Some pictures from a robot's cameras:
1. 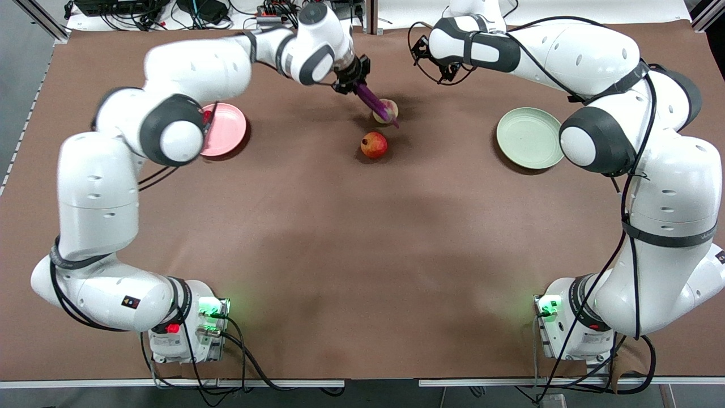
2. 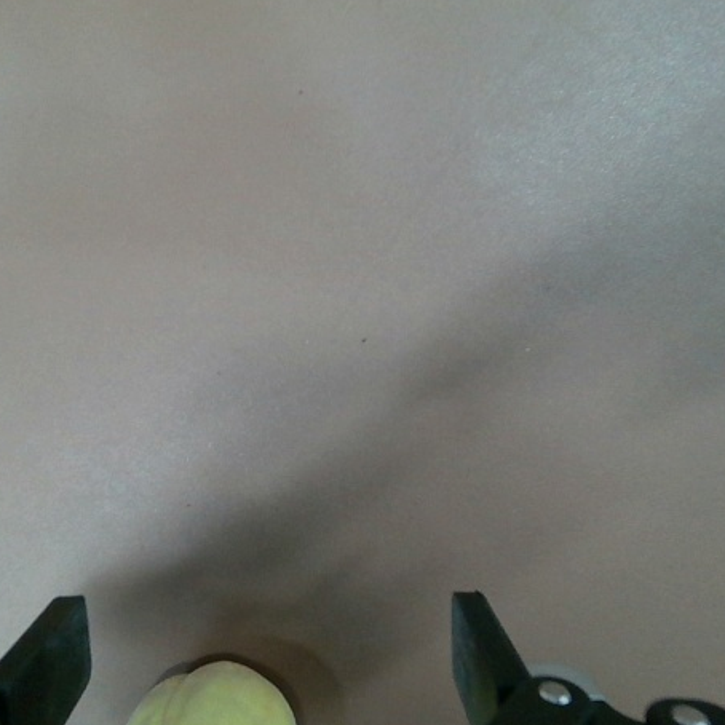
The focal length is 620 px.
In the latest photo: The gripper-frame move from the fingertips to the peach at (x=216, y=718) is 0.029m left, 0.094m down and 0.087m forward.
